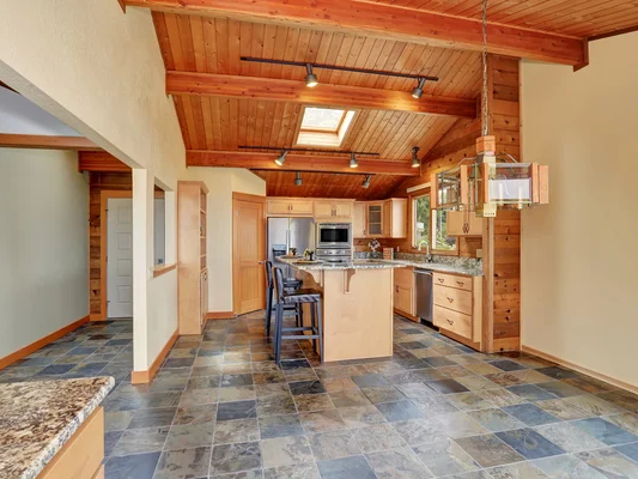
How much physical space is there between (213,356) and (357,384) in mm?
1624

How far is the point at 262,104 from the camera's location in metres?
4.33

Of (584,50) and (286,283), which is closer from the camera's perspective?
(584,50)

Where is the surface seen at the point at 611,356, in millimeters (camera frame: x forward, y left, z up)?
(2905, -2530, -1012)

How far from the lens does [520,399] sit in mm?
2642

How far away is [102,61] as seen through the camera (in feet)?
6.82

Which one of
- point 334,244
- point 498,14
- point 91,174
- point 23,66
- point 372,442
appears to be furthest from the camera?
point 334,244

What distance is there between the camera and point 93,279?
16.5ft

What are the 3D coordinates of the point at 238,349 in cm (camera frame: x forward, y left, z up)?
(382, 92, -126)

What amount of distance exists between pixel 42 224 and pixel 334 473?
13.7ft

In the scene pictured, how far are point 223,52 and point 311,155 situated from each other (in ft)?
7.45

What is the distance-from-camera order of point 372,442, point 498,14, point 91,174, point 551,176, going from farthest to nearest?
point 91,174
point 551,176
point 498,14
point 372,442

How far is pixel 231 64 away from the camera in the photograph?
145 inches

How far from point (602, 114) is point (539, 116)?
25.7 inches

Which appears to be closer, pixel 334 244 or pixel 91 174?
pixel 91 174

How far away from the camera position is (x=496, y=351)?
3720mm

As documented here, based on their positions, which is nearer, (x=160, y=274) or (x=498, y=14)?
(x=498, y=14)

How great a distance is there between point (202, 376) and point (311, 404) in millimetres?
1130

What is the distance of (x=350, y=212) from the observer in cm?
652

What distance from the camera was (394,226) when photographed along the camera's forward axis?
20.6 ft

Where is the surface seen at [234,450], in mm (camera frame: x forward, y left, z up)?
(1994, 509, -1265)

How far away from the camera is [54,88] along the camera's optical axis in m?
1.51

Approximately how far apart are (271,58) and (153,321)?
9.82ft
